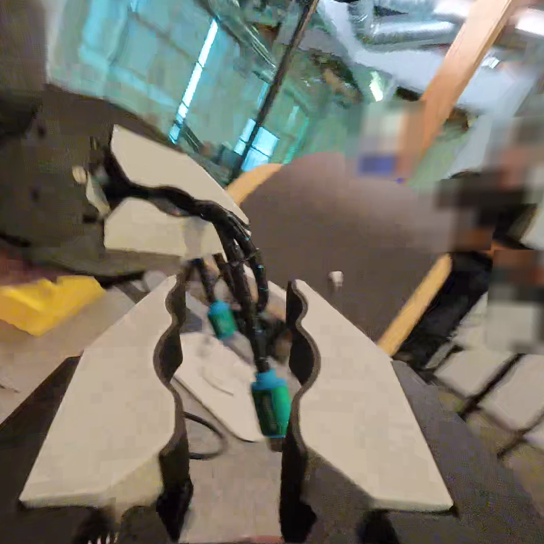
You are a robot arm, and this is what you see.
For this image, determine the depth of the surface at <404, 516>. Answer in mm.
It's about 58 mm away.
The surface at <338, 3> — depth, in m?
About 3.583 m.
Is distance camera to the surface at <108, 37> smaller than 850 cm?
Yes
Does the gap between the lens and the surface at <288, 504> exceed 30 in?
No
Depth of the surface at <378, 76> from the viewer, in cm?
The depth is 456.6 cm.
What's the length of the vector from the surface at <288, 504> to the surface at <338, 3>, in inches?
It comes to 160.9 in.
